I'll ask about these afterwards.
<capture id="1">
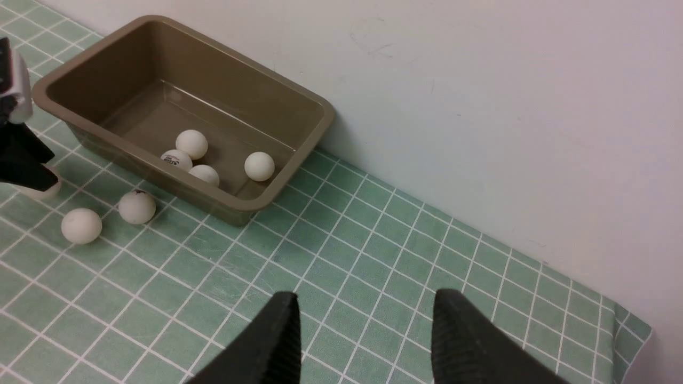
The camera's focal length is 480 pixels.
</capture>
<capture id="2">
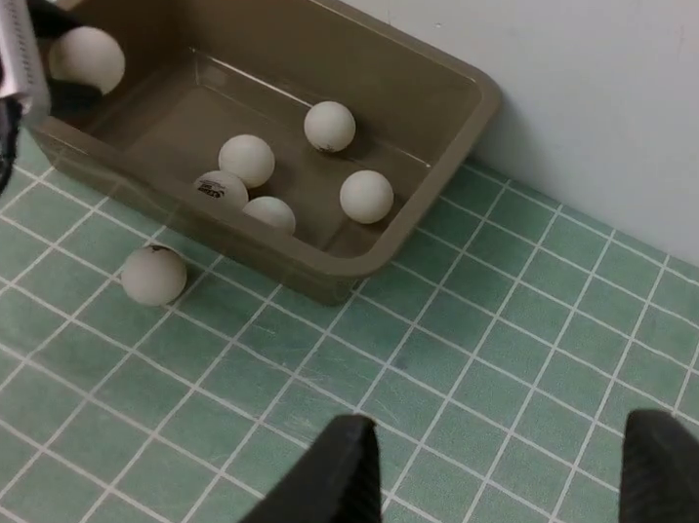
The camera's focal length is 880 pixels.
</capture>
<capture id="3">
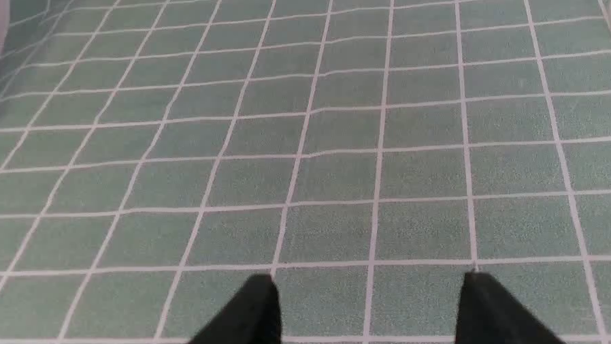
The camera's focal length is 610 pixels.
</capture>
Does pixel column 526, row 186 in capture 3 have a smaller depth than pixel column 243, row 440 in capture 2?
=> yes
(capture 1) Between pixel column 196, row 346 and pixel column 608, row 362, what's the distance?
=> 21 inches
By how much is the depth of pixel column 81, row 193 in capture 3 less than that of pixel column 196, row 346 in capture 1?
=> 6 inches
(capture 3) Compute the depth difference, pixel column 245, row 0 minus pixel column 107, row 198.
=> 5 inches
